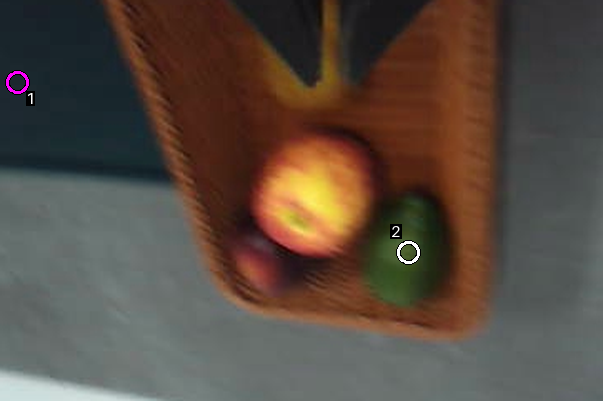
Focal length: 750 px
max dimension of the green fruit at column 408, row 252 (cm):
7.4
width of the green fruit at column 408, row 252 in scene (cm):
5.2
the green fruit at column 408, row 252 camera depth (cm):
46.1
